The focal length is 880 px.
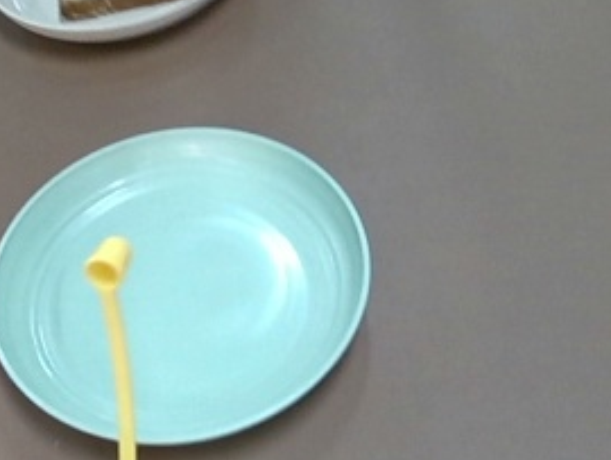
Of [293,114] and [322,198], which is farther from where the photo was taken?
[293,114]

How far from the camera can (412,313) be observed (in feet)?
1.499

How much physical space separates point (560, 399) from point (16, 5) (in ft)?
1.474

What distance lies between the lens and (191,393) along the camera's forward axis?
42.1 centimetres

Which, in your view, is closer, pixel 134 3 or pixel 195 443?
pixel 195 443

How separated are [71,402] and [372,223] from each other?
191 mm

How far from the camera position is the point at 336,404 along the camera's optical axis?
425 mm

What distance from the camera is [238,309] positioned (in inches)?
17.86

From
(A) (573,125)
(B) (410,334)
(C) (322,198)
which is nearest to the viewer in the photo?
(B) (410,334)

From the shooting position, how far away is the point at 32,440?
0.414 m

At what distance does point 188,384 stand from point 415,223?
0.156 m

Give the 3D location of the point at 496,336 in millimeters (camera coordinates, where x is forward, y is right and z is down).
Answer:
(447, 92, 53)

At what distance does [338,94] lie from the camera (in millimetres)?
563

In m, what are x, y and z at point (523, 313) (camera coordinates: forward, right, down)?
(0.456, 0.106, 0.043)

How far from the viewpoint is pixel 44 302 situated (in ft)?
1.494

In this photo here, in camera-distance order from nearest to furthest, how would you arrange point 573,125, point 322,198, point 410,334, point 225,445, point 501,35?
point 225,445 < point 410,334 < point 322,198 < point 573,125 < point 501,35

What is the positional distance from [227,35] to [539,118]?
0.682ft

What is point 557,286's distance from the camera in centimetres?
46.5

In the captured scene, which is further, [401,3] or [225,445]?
[401,3]

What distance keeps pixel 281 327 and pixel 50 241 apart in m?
0.141

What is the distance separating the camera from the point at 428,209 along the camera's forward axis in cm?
50.1

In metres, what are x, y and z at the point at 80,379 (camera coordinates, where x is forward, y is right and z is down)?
(0.425, -0.113, 0.075)

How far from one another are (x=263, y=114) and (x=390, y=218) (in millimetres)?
113
